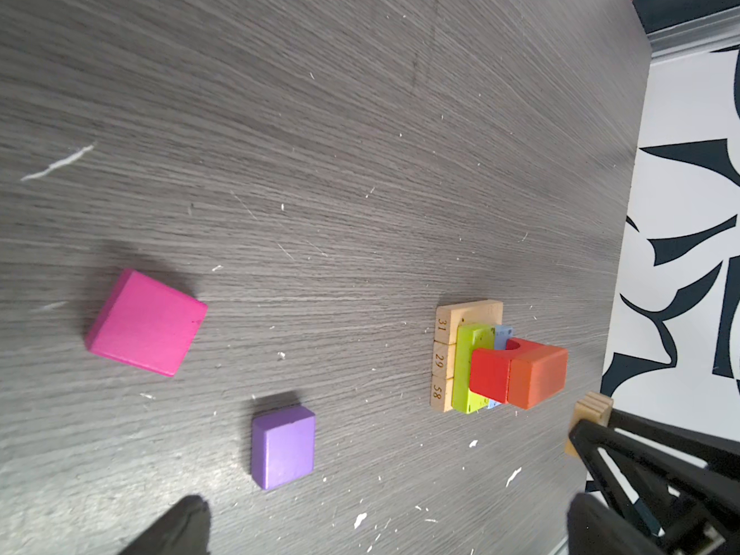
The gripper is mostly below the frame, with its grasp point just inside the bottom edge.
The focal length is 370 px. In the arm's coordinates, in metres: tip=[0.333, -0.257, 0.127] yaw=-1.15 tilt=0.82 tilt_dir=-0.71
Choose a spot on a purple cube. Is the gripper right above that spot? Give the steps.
Purple cube: pixel (282, 431)
Where the gripper would land: (211, 396)
Error right in the image ≈ 0.027 m
Error up in the image ≈ -0.020 m
Image right, in the arm's axes = (cos(yaw), sin(yaw)) = (cos(-1.15), sin(-1.15)) = (0.408, -0.913)
Image up, in the arm's axes = (-sin(yaw), cos(yaw)) = (0.913, 0.408)
Move = error right × image right + error up × image up = 0.027 × (0.408, -0.913) + (-0.020) × (0.913, 0.408) = (-0.007, -0.033) m
Goal = tip + move = (0.333, -0.257) + (-0.007, -0.033) = (0.326, -0.290) m
Length of the move = √((-0.007)² + (-0.033)²) = 0.034 m
Lined up (within 0.02 m)? 0.034 ≥ 0.02, so no
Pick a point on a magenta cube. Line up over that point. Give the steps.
Magenta cube: pixel (148, 322)
Where the gripper would land: (211, 396)
Error right in the image ≈ -0.025 m
Error up in the image ≈ 0.039 m
Image right, in the arm's axes = (cos(yaw), sin(yaw)) = (cos(-1.15), sin(-1.15)) = (0.408, -0.913)
Image up, in the arm's axes = (-sin(yaw), cos(yaw)) = (0.913, 0.408)
Move = error right × image right + error up × image up = -0.025 × (0.408, -0.913) + 0.039 × (0.913, 0.408) = (0.025, 0.039) m
Goal = tip + move = (0.333, -0.257) + (0.025, 0.039) = (0.358, -0.218) m
Length of the move = √(0.025² + 0.039²) = 0.046 m
Lined up before moving (within 0.02 m)? 0.046 ≥ 0.02, so no
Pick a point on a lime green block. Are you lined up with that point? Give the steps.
Lime green block: pixel (476, 336)
Where the gripper would land: (211, 396)
Error right in the image ≈ 0.177 m
Error up in the image ≈ 0.002 m
Image right, in the arm's axes = (cos(yaw), sin(yaw)) = (cos(-1.15), sin(-1.15)) = (0.408, -0.913)
Image up, in the arm's axes = (-sin(yaw), cos(yaw)) = (0.913, 0.408)
Move = error right × image right + error up × image up = 0.177 × (0.408, -0.913) + 0.002 × (0.913, 0.408) = (0.074, -0.161) m
Goal = tip + move = (0.333, -0.257) + (0.074, -0.161) = (0.407, -0.418) m
Length of the move = √(0.074² + (-0.161)²) = 0.177 m
Lined up (within 0.02 m)? 0.177 ≥ 0.02, so no
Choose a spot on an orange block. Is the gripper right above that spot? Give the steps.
Orange block: pixel (524, 370)
Where the gripper would land: (211, 396)
Error right in the image ≈ 0.169 m
Error up in the image ≈ -0.012 m, ignoring height (the point only appears above the landing spot because of the viewpoint)
Image right, in the arm's axes = (cos(yaw), sin(yaw)) = (cos(-1.15), sin(-1.15)) = (0.408, -0.913)
Image up, in the arm's axes = (-sin(yaw), cos(yaw)) = (0.913, 0.408)
Move = error right × image right + error up × image up = 0.169 × (0.408, -0.913) + (-0.012) × (0.913, 0.408) = (0.058, -0.159) m
Goal = tip + move = (0.333, -0.257) + (0.058, -0.159) = (0.391, -0.416) m
Length of the move = √(0.058² + (-0.159)²) = 0.169 m
Lined up (within 0.02 m)? 0.169 ≥ 0.02, so no
